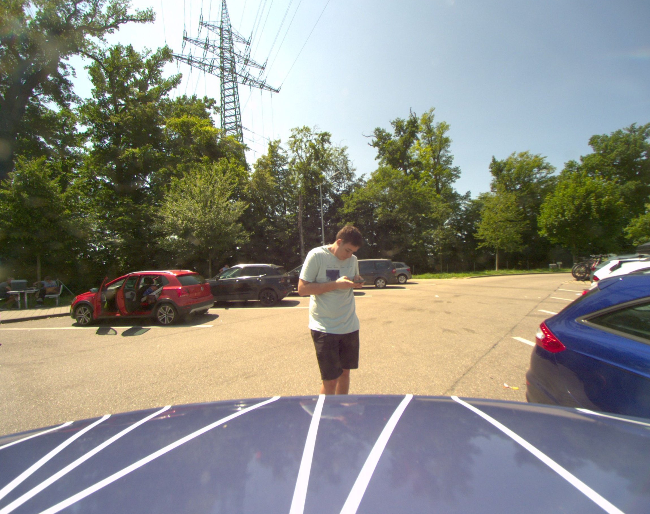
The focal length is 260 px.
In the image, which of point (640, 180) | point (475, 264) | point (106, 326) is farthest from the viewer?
point (640, 180)

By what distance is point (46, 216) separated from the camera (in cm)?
1168

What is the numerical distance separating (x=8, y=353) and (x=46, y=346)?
558mm

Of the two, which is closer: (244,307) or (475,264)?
(244,307)

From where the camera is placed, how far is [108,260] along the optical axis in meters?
18.9

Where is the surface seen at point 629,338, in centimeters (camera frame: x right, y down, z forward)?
(163, 44, 138)

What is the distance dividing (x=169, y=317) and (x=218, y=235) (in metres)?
9.42

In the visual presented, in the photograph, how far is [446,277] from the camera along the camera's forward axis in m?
21.7

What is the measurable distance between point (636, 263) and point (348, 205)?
21.9 m

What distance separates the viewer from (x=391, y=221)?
1183 inches

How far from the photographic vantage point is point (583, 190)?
2490 centimetres

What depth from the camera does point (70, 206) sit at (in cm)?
1272

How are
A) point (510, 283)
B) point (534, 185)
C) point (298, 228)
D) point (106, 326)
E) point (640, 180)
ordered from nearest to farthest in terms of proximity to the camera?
point (106, 326) → point (510, 283) → point (298, 228) → point (534, 185) → point (640, 180)

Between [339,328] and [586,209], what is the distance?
108 ft

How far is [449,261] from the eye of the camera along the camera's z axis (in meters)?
35.9

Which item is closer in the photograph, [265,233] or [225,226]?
[225,226]

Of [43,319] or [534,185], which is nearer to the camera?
[43,319]

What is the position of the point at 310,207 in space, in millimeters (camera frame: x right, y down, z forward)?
(-1672, -5583, 29370)

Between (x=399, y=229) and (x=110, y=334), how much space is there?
3090 cm

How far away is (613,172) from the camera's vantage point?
46512 millimetres

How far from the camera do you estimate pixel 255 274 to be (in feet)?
36.0

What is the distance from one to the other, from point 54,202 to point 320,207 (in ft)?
68.5

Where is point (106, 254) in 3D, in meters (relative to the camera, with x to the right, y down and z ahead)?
(-16.94, -0.18, 19.78)
